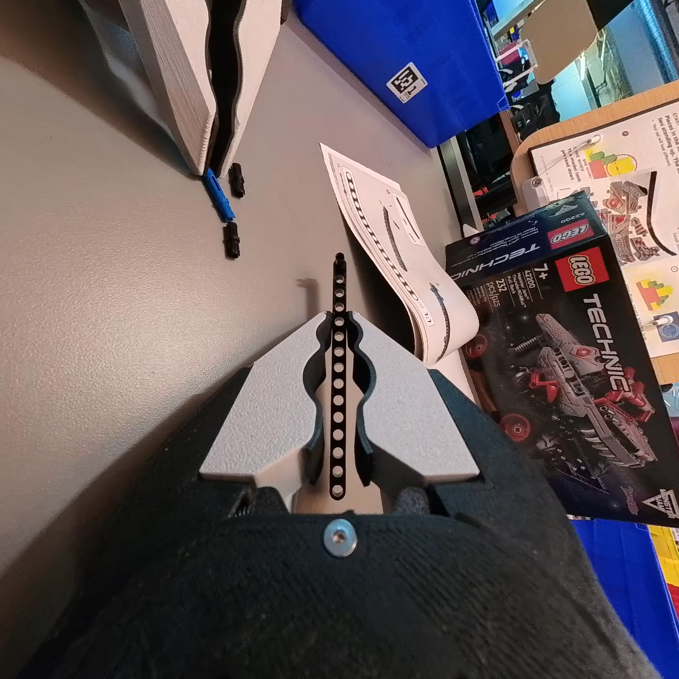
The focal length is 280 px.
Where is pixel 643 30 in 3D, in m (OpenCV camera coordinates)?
(4.671, -4.747, 4.373)

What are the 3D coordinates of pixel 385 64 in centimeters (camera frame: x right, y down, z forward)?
(4.5, -26.9, 27.9)

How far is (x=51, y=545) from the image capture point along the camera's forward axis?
0.072m

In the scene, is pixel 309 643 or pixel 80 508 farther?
pixel 80 508

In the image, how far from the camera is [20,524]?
0.069 m

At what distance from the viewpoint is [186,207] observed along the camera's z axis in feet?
0.396

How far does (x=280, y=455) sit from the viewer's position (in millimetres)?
67

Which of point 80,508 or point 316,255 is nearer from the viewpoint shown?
point 80,508

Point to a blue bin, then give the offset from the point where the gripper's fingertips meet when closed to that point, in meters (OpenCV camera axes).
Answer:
(404, 62), offset (0.064, -0.259, 0.128)

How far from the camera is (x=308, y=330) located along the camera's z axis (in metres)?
0.115

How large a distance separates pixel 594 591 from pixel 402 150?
0.397 metres

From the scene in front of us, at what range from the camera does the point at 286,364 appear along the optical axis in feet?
0.315

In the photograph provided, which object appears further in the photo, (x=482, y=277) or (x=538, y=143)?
(x=538, y=143)

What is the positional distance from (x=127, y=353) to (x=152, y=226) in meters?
0.050

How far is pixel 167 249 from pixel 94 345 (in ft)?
0.145

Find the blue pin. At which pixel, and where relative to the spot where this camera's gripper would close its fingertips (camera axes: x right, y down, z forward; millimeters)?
[219,198], offset (-54, -49, -25)

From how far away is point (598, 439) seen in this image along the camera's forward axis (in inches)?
10.44

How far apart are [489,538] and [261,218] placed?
156mm

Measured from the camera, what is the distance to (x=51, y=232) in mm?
87
